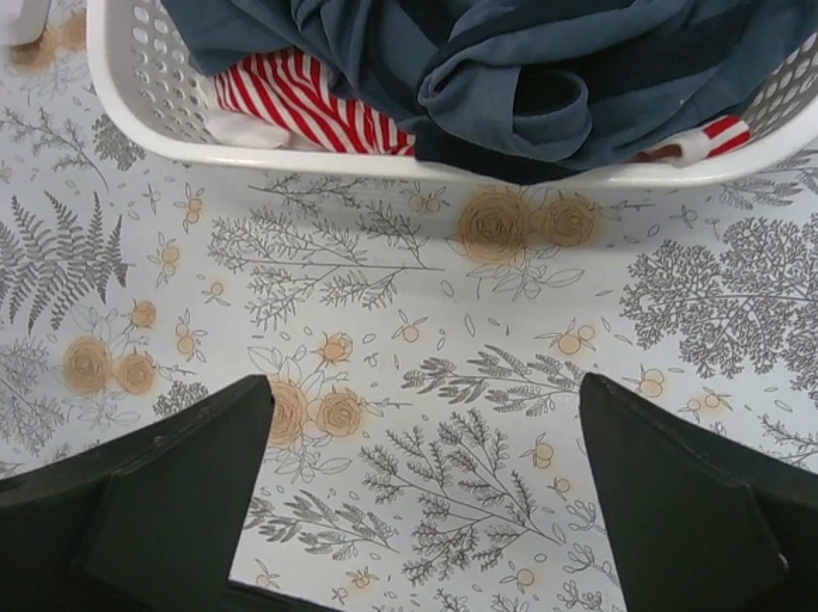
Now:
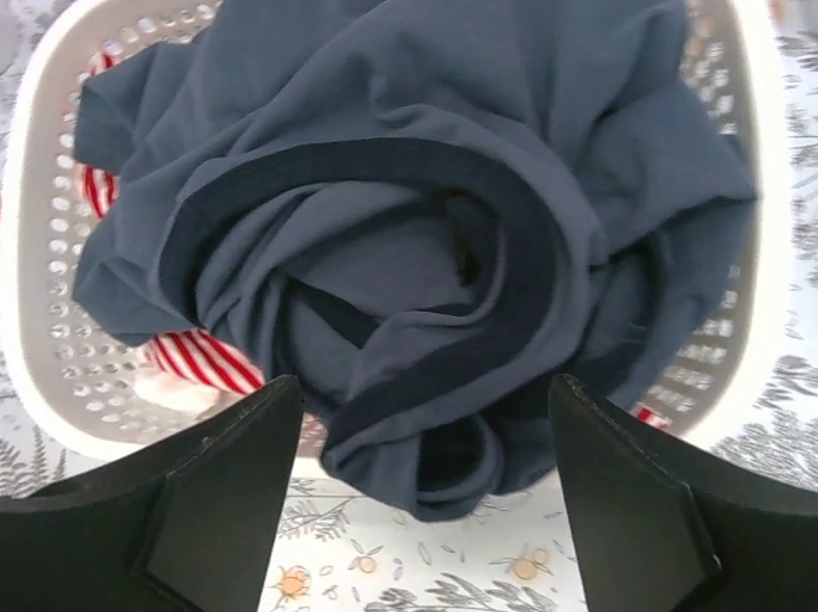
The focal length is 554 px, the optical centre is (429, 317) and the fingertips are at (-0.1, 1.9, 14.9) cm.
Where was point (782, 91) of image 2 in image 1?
out of view
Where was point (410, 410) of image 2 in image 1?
[514, 33]
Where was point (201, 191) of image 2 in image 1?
out of view
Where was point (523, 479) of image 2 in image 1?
[609, 149]
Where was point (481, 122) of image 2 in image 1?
out of view
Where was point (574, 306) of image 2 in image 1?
out of view
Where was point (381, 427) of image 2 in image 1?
[485, 45]
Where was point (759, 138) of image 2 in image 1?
out of view
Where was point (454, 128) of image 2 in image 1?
out of view
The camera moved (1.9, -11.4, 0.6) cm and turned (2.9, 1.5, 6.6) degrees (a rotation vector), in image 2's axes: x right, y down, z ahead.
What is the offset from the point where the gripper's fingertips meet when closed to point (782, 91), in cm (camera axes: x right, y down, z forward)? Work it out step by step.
Match in image 1: out of view, so can't triangulate
Depth ≈ 20.7 cm
Right of the camera ≈ 13.4 cm
Down from the camera ≈ -8.6 cm
Offset = (right, down, depth) - fingertips = (13.4, -8.6, 20.7) - (-0.1, 1.9, 14.9) = (13.5, -10.5, 5.8) cm
Between the fingers? no
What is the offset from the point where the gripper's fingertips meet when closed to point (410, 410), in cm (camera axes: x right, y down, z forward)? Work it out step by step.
Match in image 1: (514, 33)
Lens distortion: small
Corrected for the turn = (514, 33) rotated by (-2.9, -1.5, -6.6) degrees = (467, 61)
Shift in y = 61 - 410 = -349 px
Pixels from centre = 61 - 317 = -256 px
Depth = (focal length × move down - pixels from centre × move ahead) / shift = (554 × (-11.4) - (-256) × 0.6) / (-349) = (-6315.6 - (-153.6)) / (-349) = -6162 / (-349) = 17.7 cm
Right of the camera = (x - centre x) × depth / focal length = (410 - 429) × 17.7 / 554 = -0.6 cm
Down from the camera = (y - centre y) × depth / focal length = (410 - 317) × 17.7 / 554 = 3.0 cm
Offset = (right, down, depth) - fingertips = (-0.6, 3.0, 17.7) - (-0.1, 1.9, 14.9) = (-0.5, 1.1, 2.8) cm
Between the fingers? no
